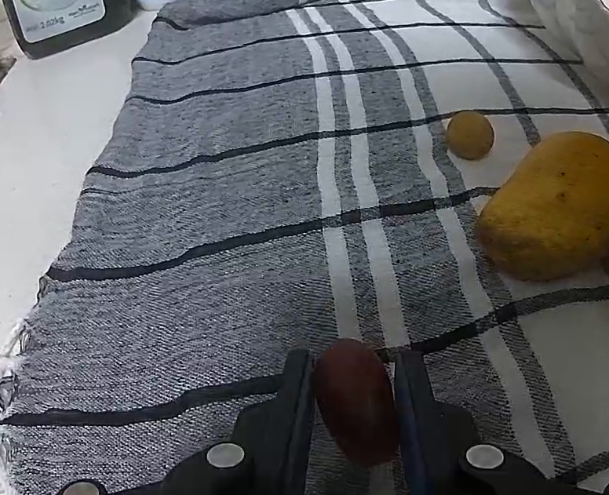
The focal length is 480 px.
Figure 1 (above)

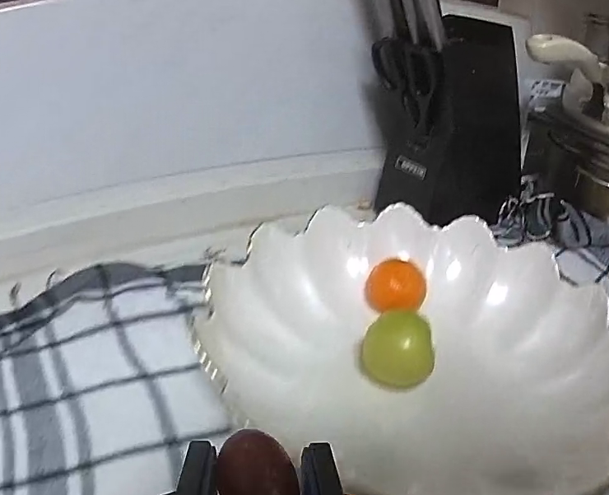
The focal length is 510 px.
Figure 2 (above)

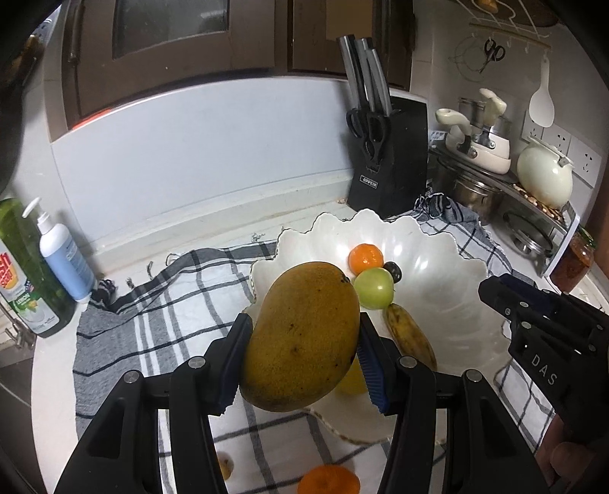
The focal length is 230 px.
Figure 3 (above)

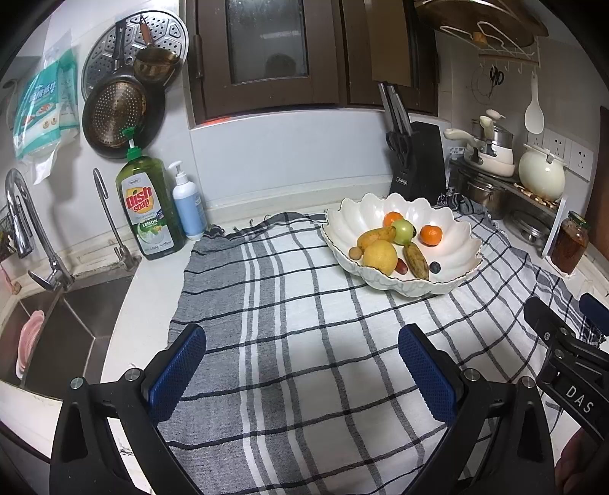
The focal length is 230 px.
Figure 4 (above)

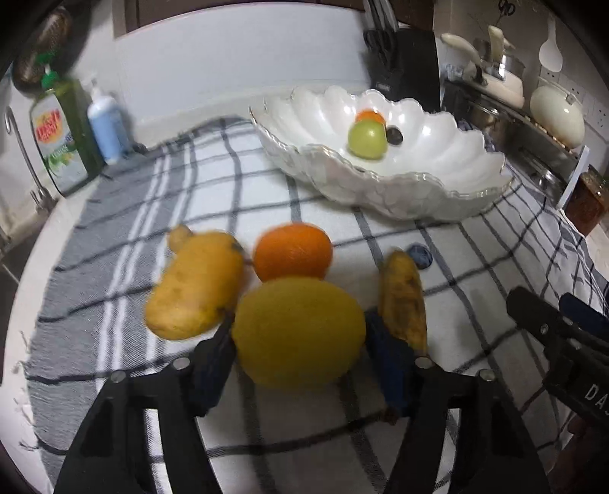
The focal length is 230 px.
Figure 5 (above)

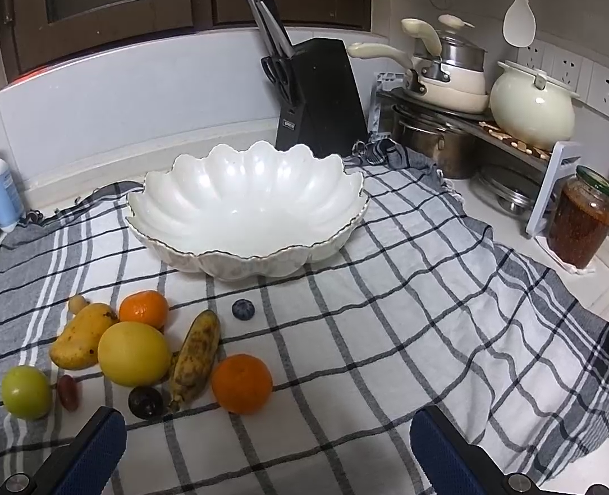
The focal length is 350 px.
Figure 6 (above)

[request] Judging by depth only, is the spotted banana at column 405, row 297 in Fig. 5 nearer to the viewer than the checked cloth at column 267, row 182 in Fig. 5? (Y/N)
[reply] Y
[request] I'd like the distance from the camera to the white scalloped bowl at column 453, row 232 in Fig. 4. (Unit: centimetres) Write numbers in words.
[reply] Thirty-nine centimetres
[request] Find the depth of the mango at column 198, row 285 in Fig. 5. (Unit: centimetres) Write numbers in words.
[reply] Eleven centimetres
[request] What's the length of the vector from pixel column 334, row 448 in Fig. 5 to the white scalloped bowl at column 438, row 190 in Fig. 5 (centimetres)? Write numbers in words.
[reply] Sixteen centimetres
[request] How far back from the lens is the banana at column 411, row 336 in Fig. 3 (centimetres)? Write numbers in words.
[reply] Twenty-one centimetres
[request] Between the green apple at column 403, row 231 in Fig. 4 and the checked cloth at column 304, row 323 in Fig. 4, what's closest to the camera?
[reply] The checked cloth
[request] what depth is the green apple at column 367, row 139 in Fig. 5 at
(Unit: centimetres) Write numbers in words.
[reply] Twenty-two centimetres
